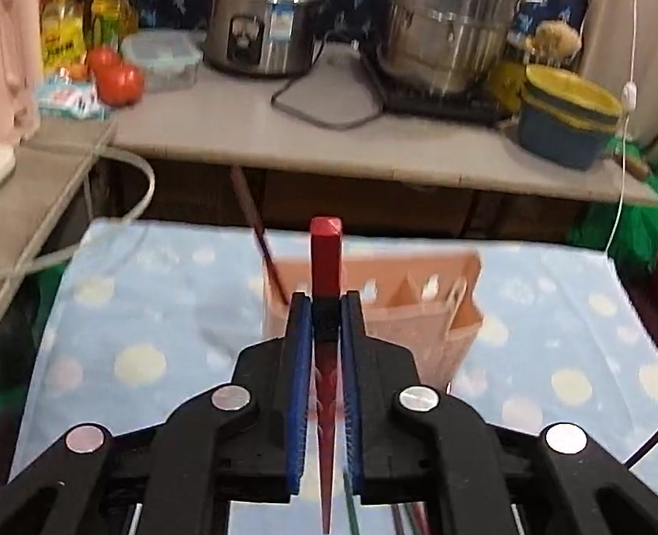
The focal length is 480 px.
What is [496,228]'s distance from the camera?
0.989 metres

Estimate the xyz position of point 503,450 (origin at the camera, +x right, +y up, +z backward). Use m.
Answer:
(0.030, -0.033, -0.076)

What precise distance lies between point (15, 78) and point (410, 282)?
55.4 centimetres

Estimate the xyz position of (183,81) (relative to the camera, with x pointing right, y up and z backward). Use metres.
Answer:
(-0.281, 0.347, -0.832)

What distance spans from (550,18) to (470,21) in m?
0.434

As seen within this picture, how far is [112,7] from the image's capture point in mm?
816

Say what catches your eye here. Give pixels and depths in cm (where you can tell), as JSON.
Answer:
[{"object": "slender red lacquered chopstick", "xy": [327, 268], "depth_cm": 11.3}, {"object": "pink slotted plastic holder", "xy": [403, 299]}]

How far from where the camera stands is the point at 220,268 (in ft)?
1.817

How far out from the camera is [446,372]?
0.426 metres

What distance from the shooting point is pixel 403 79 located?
2.923 feet

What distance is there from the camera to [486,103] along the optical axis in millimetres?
912

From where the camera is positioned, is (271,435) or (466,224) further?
(466,224)

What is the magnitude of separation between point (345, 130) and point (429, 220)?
265 mm

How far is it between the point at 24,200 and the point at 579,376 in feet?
2.225

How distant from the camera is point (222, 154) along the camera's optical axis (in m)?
0.697

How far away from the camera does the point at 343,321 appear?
0.112 m

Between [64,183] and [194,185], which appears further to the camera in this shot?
[194,185]

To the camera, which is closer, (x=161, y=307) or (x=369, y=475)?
(x=369, y=475)
